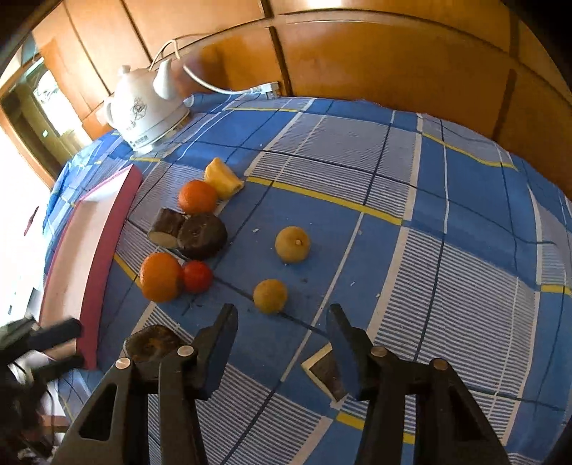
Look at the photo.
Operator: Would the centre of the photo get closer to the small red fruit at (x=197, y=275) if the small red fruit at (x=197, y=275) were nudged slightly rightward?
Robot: yes
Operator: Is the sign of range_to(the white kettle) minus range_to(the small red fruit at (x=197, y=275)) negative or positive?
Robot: positive
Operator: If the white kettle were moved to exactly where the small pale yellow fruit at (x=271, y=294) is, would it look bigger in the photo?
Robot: yes
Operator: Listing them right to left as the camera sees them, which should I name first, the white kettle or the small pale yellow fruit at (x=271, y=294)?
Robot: the small pale yellow fruit
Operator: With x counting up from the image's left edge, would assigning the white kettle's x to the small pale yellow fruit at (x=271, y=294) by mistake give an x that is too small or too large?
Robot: too small
